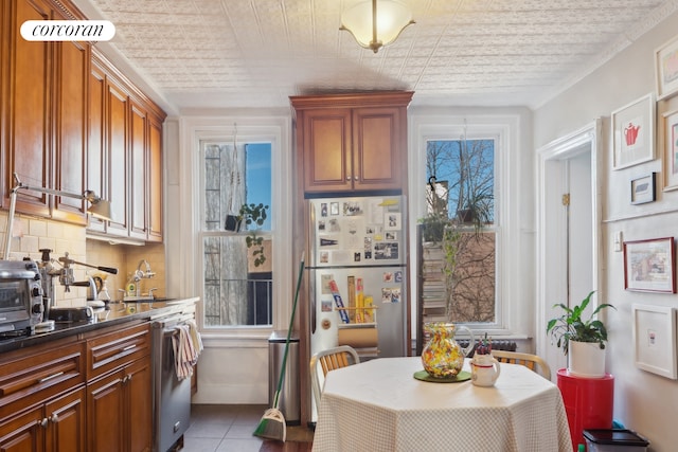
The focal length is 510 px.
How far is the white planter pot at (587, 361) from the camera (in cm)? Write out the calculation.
Edges: (568, 358), (605, 358)
Real size: about 22.4 cm
Size in the image = 605 - 568 = 37 px
Distance from the camera = focal length * real size / size in the image = 510 * 22.4 / 37 = 308.8 cm
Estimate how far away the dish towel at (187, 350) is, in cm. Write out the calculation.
Edges: (183, 324), (189, 377)
Real size: about 35.4 cm
Size in the image = sqrt((189 - 183)^2 + (377 - 324)^2) = 53 px
Distance from the camera = focal length * real size / size in the image = 510 * 35.4 / 53 = 340.6 cm
